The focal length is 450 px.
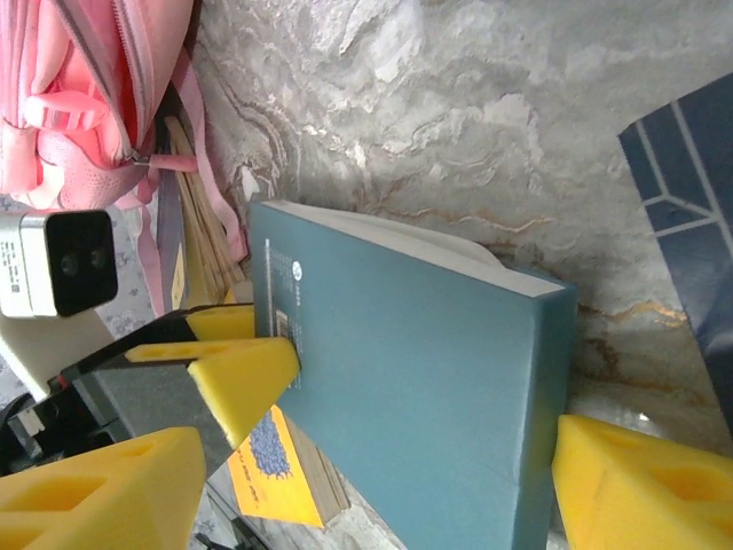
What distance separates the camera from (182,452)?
8.6 centimetres

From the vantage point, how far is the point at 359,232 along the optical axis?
0.430 feet

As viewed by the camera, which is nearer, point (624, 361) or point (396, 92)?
point (624, 361)

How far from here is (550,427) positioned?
90 millimetres

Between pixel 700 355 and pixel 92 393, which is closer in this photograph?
pixel 700 355

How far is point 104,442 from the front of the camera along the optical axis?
16.9 cm

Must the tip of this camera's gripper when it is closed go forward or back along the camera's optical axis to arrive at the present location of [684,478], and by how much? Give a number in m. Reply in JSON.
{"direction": "back", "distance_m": 0.022}

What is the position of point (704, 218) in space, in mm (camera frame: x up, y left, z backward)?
(9, -56, -73)

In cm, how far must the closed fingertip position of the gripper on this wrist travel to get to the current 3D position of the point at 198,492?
3.8

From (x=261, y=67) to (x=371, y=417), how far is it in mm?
150

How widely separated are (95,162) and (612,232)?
30.3cm

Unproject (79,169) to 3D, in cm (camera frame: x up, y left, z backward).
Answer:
(7.1, 19.2, -29.5)

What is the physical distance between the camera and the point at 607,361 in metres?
0.097

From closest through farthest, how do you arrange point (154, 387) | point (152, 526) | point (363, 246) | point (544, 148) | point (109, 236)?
point (152, 526), point (544, 148), point (363, 246), point (154, 387), point (109, 236)

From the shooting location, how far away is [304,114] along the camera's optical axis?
17.2 centimetres

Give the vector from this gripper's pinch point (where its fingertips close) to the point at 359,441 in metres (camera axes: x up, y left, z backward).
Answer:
(-0.018, 0.004, -0.050)

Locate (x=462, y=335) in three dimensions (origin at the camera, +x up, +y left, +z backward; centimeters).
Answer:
(-1.3, -2.0, -9.5)

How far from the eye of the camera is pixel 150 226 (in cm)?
43.7

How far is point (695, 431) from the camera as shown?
0.281ft

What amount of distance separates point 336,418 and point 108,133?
235mm

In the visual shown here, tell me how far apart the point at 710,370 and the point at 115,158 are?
1.029 ft

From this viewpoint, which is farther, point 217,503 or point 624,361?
point 217,503

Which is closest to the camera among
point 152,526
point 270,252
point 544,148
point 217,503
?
point 152,526

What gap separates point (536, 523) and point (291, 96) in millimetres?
162

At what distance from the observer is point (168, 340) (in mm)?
218

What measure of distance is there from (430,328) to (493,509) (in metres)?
0.041

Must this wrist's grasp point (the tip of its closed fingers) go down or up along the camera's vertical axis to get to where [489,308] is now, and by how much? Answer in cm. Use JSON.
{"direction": "up", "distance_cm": 2.9}
